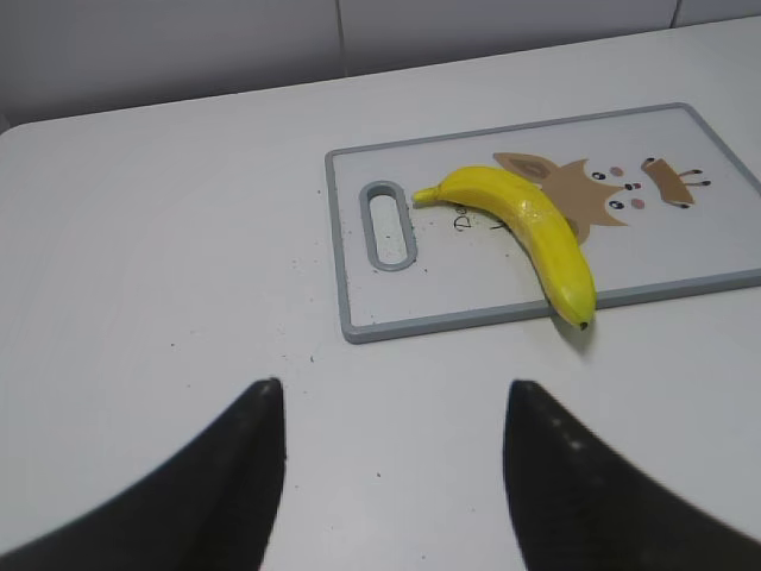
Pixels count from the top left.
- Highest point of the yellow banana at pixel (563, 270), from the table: 0.037m.
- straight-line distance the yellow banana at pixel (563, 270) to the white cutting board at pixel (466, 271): 0.077m.
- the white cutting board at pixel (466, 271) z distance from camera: 0.460m.
